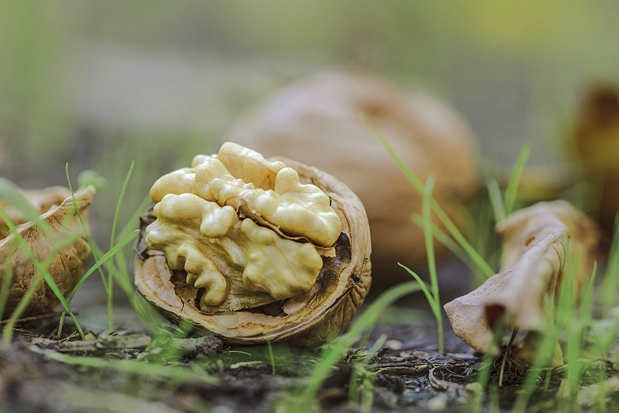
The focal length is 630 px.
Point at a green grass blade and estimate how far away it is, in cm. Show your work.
Position in the image: (431, 257)
Endpoints: (428, 178), (440, 352)
Size in the image = sqrt((440 - 428)^2 + (352 - 178)^2) = 174 px
Physical size ≈ 2.5 cm
Depth = focal length * physical size / size in the image = 630 * 2.5 / 174 = 9.1 cm
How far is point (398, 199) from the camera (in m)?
0.127
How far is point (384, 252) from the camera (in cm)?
12.9
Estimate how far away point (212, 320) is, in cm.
7.6
